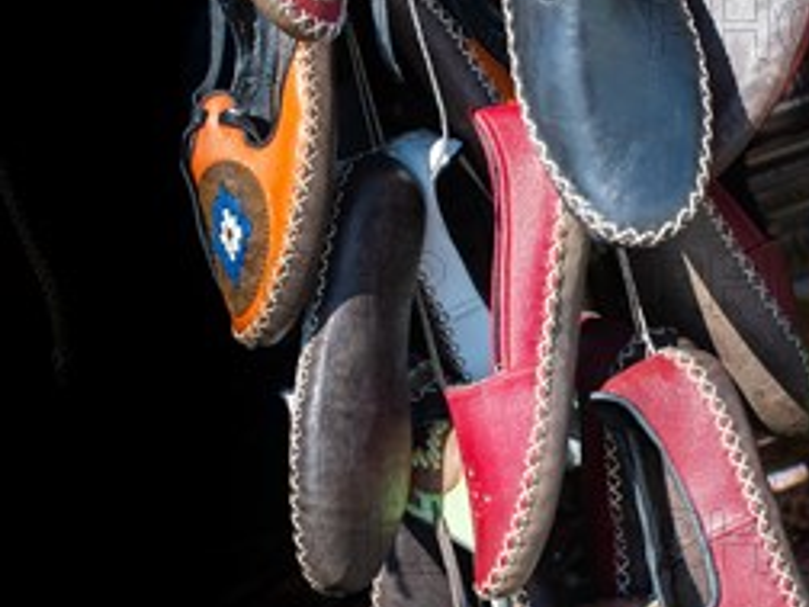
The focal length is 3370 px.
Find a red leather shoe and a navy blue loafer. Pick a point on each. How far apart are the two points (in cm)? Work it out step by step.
Red leather shoe: pixel (524, 361), depth: about 157.0 cm
Navy blue loafer: pixel (585, 1), depth: about 148.7 cm
Gap in the image plane: about 16.1 cm
Depth gap = 157.0 - 148.7 = 8.3 cm
Straight-line distance = sqrt(gap in the image plane^2 + depth gap^2) = sqrt(16.1^2 + 8.3^2) = 18.1 cm
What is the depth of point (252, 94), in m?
1.66
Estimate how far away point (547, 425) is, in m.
1.57
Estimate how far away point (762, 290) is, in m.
1.65
